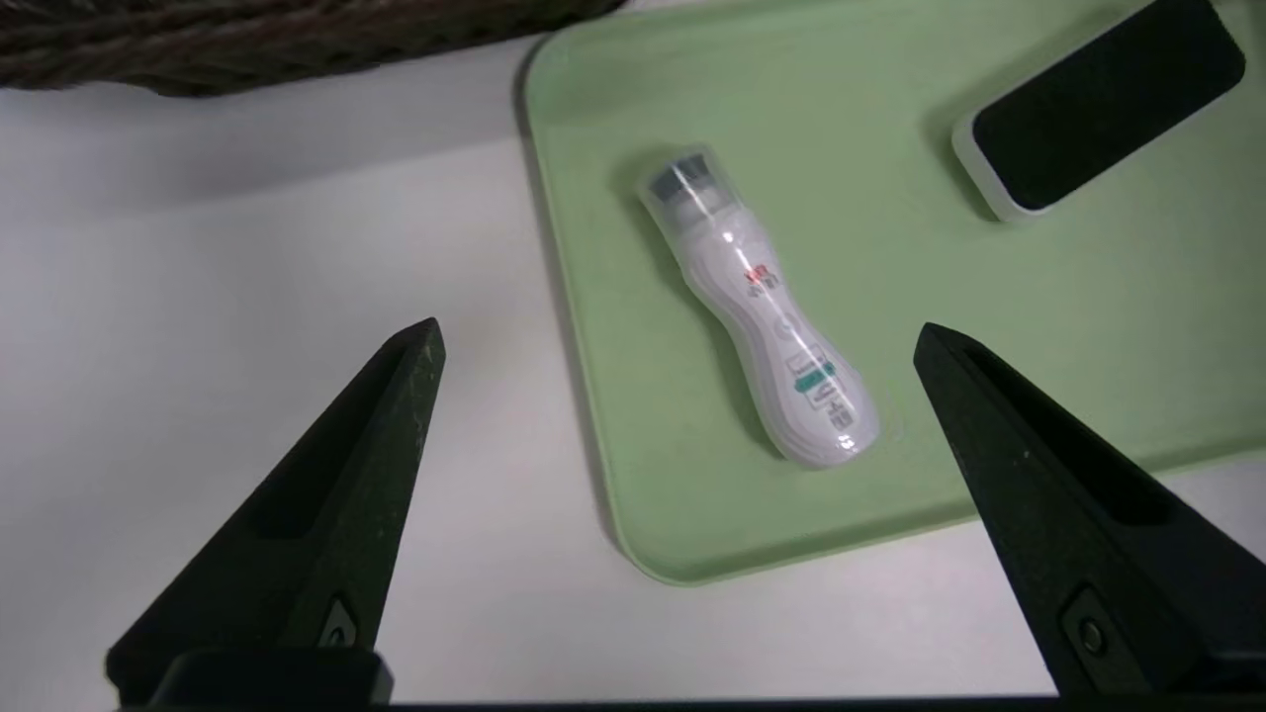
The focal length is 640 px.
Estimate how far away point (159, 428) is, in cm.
29.3
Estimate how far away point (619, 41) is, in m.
0.308
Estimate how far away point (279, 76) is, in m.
0.289
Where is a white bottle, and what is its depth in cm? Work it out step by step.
Pixel: (757, 306)
Edge pixels: (679, 156), (844, 462)
Size in pixels = sqrt((844 - 679)^2 + (462 - 156)^2) = 348 px
Real size: about 14.9 cm
Distance from the camera = focal length * real size / size in pixels = 640 * 14.9 / 348 = 27.4 cm
